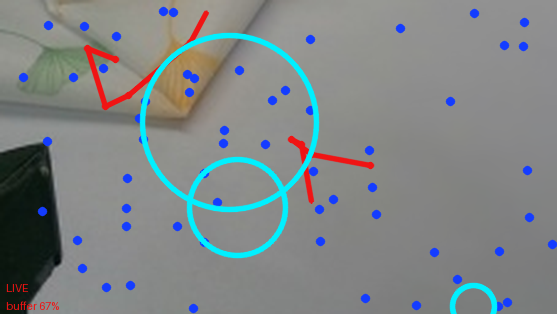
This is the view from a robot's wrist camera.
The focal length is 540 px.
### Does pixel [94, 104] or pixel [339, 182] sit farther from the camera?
pixel [94, 104]

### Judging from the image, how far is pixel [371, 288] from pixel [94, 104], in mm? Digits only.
140

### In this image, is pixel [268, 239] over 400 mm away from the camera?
no

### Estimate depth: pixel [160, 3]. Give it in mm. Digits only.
246

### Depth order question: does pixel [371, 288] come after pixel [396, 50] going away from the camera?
no

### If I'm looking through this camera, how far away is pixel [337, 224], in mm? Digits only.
188

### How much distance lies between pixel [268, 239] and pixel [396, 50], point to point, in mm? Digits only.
106

